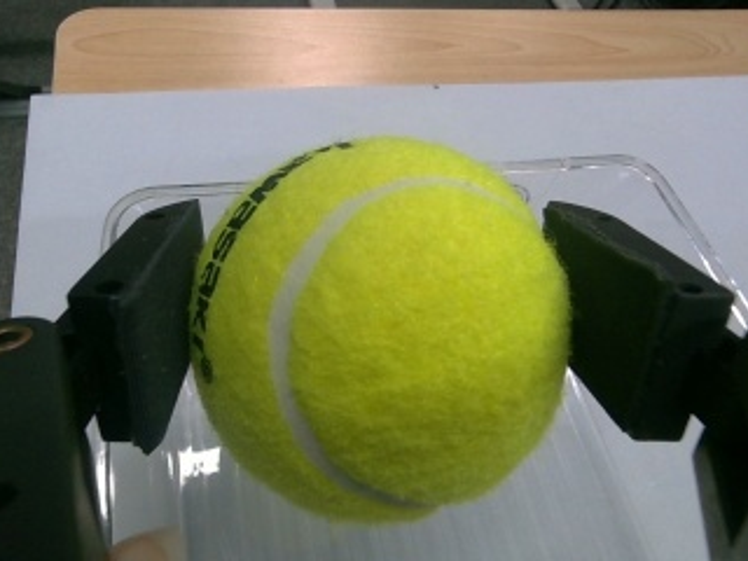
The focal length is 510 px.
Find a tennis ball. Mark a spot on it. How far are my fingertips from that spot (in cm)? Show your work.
Where the fingertips would meet: pixel (361, 258), depth ≈ 10.8 cm
Tennis ball: pixel (382, 300), depth ≈ 5.9 cm
Forward = object depth − fingertip depth = 5.9 − 10.8 = -4.9 cm
Right of the fingertips ≈ 0.0 cm
Down from the fingertips ≈ 0.7 cm
Total distance = √(forward² + right² + down²) = √((-4.9)² + 0.0² + 0.7²) = 4.9 cm
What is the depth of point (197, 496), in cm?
15.8
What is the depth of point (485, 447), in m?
0.066
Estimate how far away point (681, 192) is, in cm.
26.4
